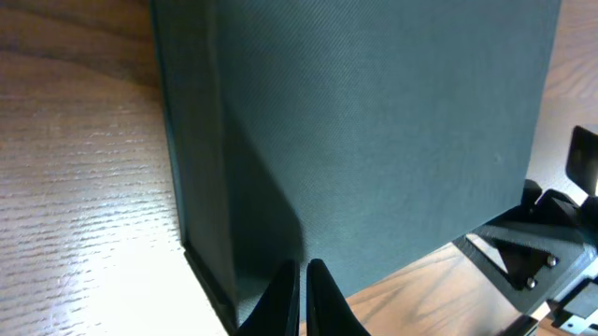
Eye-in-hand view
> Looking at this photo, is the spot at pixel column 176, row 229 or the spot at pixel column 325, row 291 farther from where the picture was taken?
the spot at pixel column 176, row 229
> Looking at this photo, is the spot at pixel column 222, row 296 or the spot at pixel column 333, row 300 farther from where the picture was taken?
the spot at pixel column 222, row 296
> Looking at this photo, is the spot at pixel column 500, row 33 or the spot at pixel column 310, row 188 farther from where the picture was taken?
the spot at pixel column 500, row 33
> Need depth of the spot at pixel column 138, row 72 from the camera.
about 13.3 centimeters
